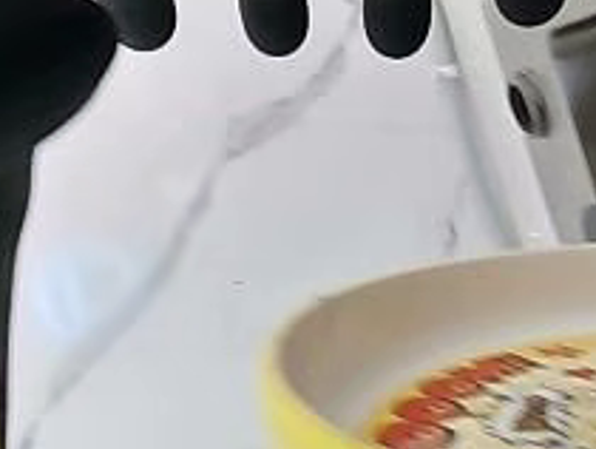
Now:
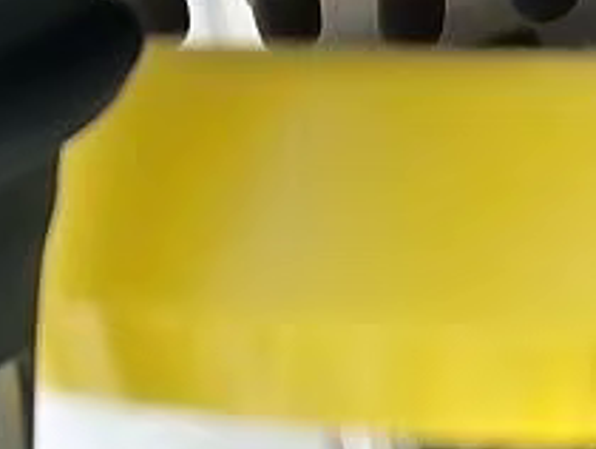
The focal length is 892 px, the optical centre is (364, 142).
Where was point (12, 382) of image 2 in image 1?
on the gripper
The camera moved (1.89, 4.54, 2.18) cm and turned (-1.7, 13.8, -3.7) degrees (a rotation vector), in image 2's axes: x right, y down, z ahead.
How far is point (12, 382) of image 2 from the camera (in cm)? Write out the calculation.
Match in image 1: it moves with the camera, so can't triangulate
Estimated depth ≈ 6.6 cm
